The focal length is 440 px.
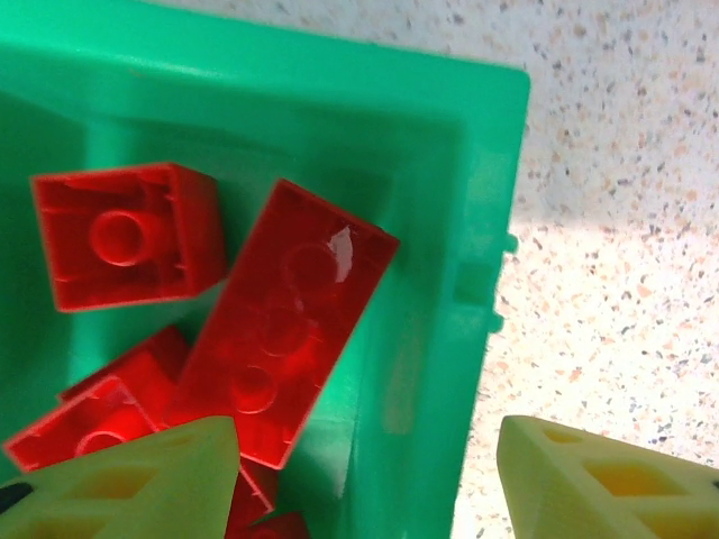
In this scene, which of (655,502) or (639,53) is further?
(639,53)

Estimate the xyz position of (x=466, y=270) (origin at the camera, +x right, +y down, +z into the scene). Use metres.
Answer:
(0.018, -0.001, 0.074)

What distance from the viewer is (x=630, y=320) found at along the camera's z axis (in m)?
0.157

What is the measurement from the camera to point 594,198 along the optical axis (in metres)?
0.151

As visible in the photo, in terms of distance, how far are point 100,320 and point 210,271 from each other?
0.174ft

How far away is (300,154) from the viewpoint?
0.439ft

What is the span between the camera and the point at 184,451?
0.073 m

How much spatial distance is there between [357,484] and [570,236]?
10.9cm

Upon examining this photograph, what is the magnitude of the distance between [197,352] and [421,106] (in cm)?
7.7

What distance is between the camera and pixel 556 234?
15.2 cm

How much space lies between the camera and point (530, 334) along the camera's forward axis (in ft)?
0.511

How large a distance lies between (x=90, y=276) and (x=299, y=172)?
0.218 feet

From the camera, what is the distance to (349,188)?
0.142m

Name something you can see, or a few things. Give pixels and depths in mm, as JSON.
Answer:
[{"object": "green bin", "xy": [448, 226], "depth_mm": 74}, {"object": "red brick", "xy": [281, 325], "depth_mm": 108}]

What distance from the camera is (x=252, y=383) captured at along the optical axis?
10.9cm

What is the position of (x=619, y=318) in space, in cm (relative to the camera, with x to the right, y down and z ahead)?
(9.3, 1.6, 15.7)

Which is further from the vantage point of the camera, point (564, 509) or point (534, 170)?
point (534, 170)

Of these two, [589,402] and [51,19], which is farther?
[589,402]
